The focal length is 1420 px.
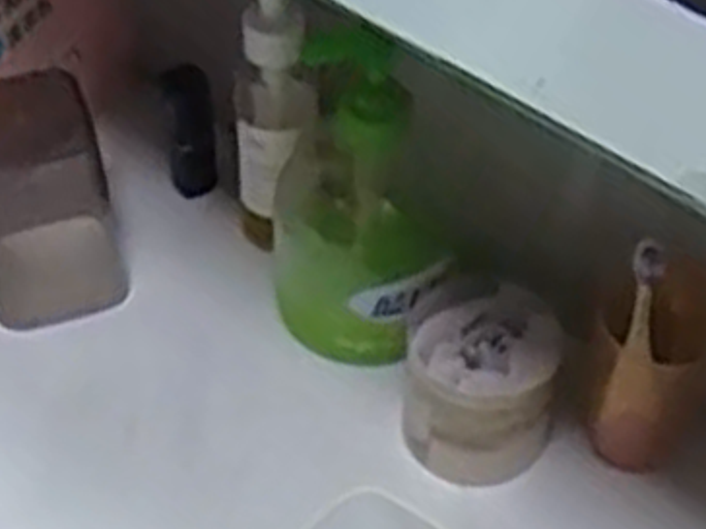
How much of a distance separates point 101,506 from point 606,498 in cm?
21.5

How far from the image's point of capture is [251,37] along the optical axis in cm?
61.5

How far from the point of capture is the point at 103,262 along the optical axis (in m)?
0.678

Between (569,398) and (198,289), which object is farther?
(198,289)

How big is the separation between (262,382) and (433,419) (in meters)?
0.093

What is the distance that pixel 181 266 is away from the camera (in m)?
0.676

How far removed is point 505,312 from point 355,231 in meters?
0.074

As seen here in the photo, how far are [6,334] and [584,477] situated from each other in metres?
0.269

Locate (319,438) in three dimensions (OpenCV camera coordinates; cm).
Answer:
(-1.5, 7.7, 62.0)

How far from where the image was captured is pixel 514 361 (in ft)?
1.875

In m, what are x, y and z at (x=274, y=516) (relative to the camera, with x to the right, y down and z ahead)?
(-0.033, 0.107, 0.597)

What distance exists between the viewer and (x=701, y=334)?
571 mm

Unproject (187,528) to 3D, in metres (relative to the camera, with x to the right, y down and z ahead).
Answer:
(-0.070, 0.112, 0.599)

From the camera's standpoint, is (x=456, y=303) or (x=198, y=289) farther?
(x=198, y=289)

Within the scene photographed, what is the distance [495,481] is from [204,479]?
125 mm

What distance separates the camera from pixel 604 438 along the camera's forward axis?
0.596 m

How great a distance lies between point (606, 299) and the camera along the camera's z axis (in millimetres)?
579

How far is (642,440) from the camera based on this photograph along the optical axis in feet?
1.950

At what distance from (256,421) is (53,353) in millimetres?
100

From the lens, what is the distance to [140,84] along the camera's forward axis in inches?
29.39
